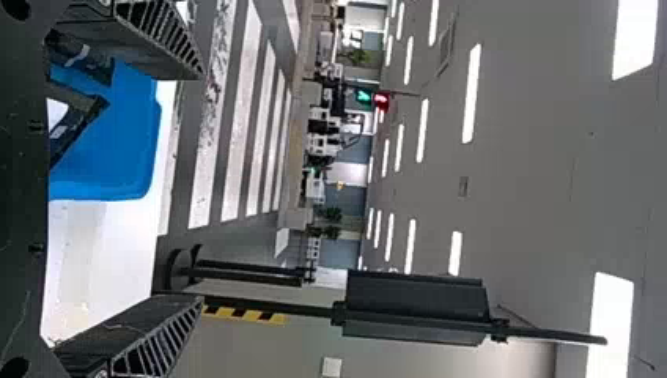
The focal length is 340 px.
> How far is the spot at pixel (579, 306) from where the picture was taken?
2.161m
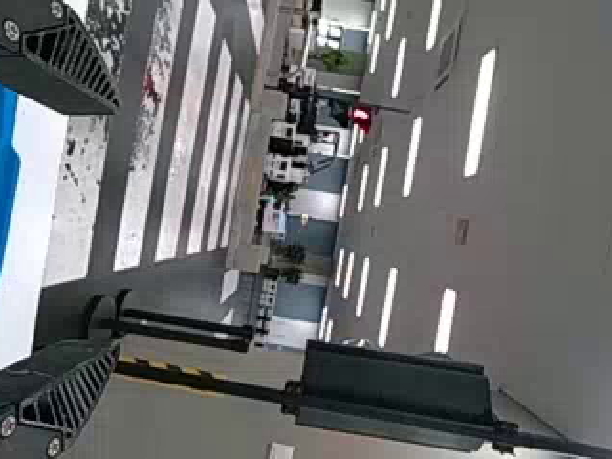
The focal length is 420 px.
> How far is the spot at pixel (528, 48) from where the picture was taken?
3.555m
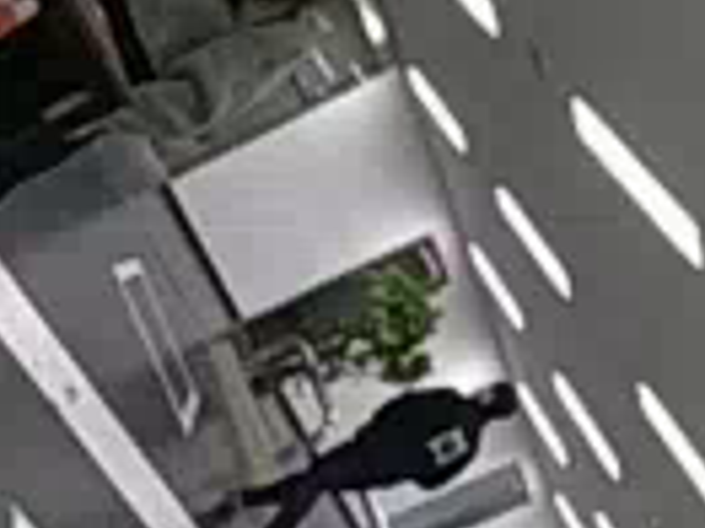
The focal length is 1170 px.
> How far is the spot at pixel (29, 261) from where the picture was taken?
4.932m
